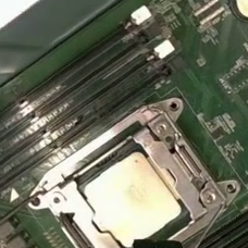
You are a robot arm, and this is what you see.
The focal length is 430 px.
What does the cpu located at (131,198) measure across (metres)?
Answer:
0.045 m.
